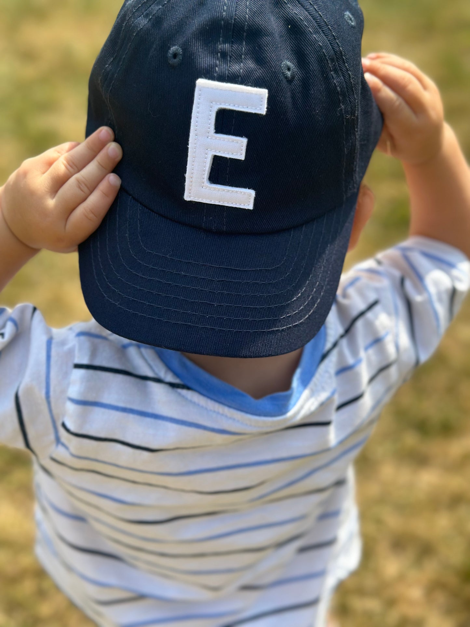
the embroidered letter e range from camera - 541 mm
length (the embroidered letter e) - 63 mm
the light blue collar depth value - 586 mm
